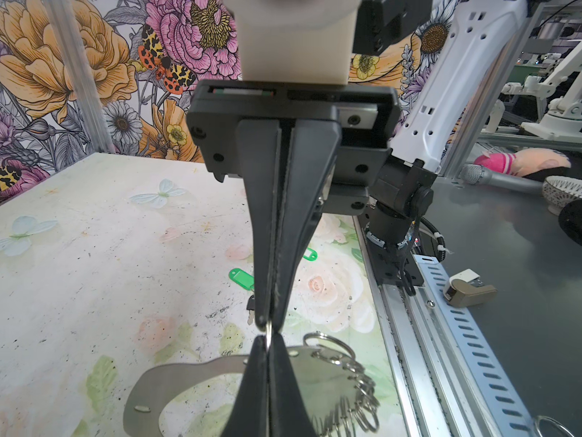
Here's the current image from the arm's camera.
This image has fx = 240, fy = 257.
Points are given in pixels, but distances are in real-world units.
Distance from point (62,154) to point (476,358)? roughly 94.9 centimeters
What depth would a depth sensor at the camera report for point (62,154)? roughly 61.1 centimeters
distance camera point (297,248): roughly 9.7 centimeters
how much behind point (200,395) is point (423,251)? roughly 21.5 centimeters
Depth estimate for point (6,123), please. roughly 47.4 centimeters
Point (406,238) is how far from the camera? roughly 44.8 centimeters
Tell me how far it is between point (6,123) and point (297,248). roughly 75.4 centimeters
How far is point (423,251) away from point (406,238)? roughly 4.7 centimeters
